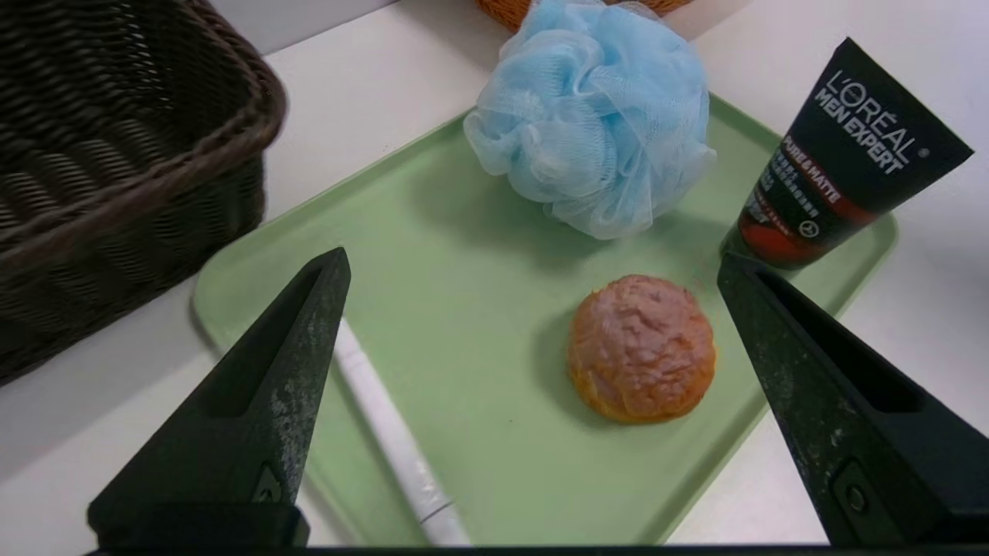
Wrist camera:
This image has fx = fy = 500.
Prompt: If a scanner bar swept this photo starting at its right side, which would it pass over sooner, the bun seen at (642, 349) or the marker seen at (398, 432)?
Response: the bun

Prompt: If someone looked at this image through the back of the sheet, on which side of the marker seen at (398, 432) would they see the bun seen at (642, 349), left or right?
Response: left

